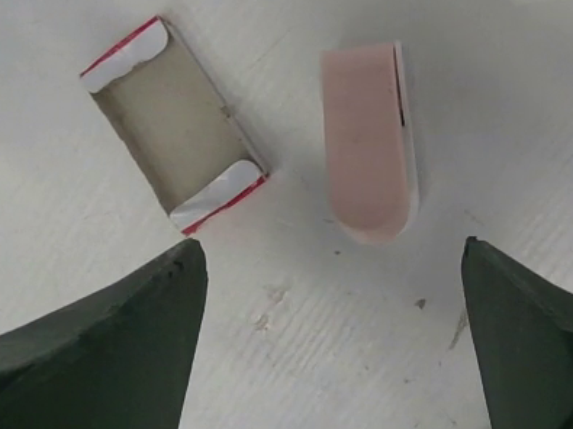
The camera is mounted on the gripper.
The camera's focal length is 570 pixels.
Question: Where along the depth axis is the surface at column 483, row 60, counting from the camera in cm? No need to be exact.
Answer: 19

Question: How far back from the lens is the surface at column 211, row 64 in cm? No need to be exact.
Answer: 21

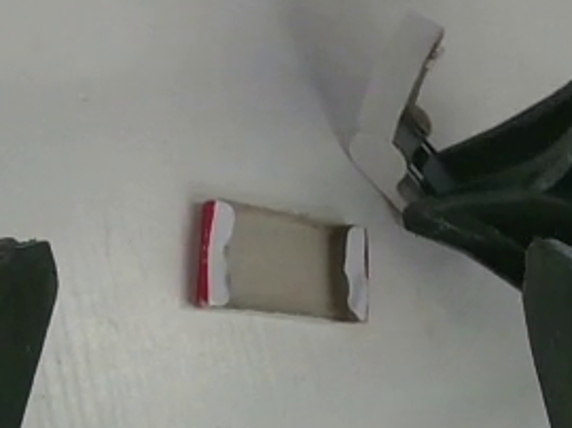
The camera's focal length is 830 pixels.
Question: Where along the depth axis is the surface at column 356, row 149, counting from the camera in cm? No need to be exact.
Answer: 34

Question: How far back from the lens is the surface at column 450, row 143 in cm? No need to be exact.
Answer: 38

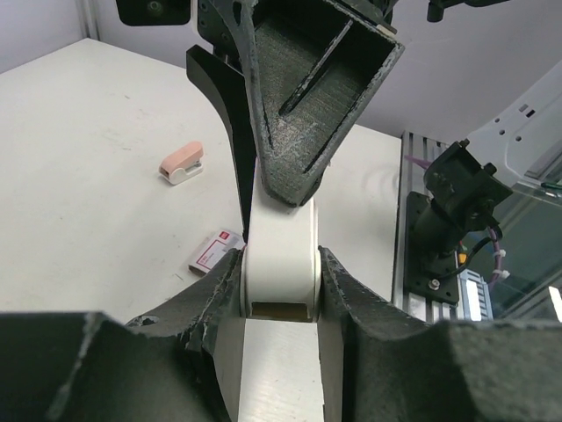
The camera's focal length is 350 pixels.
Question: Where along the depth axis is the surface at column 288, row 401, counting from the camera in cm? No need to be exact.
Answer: 31

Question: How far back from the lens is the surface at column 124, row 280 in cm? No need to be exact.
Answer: 37

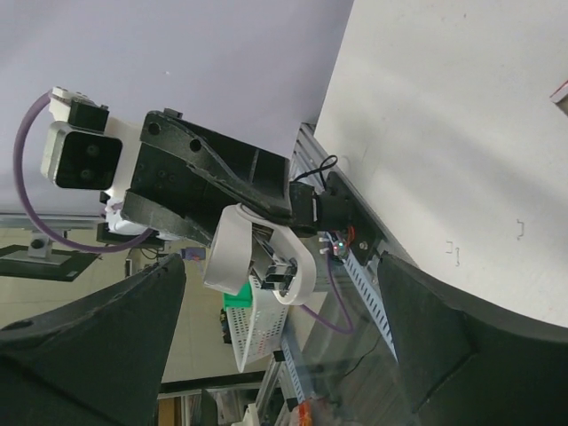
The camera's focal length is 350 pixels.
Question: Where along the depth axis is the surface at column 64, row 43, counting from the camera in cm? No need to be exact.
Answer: 61

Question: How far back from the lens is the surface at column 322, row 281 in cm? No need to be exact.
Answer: 68

